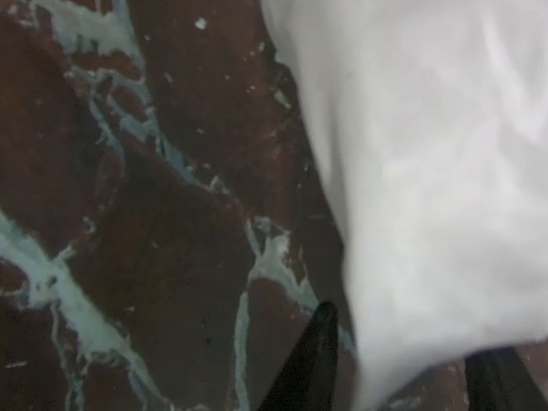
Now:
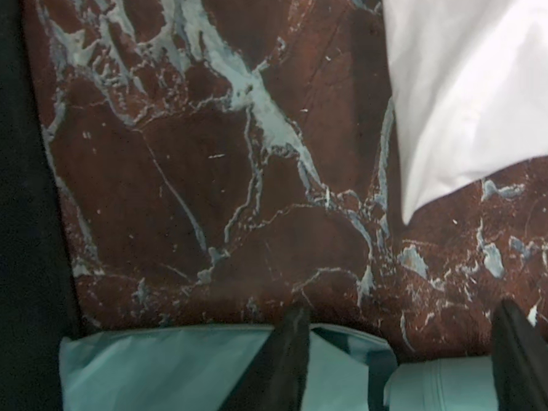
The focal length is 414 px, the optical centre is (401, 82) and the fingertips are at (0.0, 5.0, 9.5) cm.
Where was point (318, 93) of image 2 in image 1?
[146, 288]
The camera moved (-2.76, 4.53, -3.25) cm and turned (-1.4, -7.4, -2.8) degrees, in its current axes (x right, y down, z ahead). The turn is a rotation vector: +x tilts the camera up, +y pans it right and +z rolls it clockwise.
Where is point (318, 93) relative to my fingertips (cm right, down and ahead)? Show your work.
Same point in image 1: (146, 288)
Lens distortion: small
With the camera's turn undone = (146, 288) rotated by (1.4, 7.4, 2.8) degrees = (208, 252)
Disparity in y = 252 - 93 = 159 px
Pixels from centre = 252 - 82 = 170 px
Depth = (focal length · move down - pixels from centre · move ahead) / disparity = (414 · 4.53 - 170 · (-3.25)) / 159 = (1875.42 - (-552.5)) / 159 = 2427.92 / 159 = 15.3 cm
Right of the camera = (x - centre x) · depth / focal length = (318 - 401) · 15.3 / 414 = -3.1 cm
Down from the camera = (y - centre y) · depth / focal length = (93 - 82) · 15.3 / 414 = 0.4 cm
From the fingertips = (right, down, depth) - fingertips = (-3.1, 0.4, 15.3) - (0.0, 5.0, 9.5) = (-3.1, -4.6, 5.8) cm
Between the fingers? no
